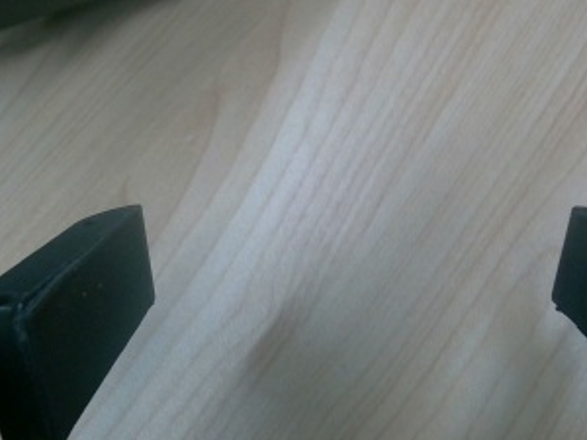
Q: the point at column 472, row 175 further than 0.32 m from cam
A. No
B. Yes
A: A
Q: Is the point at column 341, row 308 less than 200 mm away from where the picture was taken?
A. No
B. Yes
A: B
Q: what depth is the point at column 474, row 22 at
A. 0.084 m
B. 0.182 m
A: B
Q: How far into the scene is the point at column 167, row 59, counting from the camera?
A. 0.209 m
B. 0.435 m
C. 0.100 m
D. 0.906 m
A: A
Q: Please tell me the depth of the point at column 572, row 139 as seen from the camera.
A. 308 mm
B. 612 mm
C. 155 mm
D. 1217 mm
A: C
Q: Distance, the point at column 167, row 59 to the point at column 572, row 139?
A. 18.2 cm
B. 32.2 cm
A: A
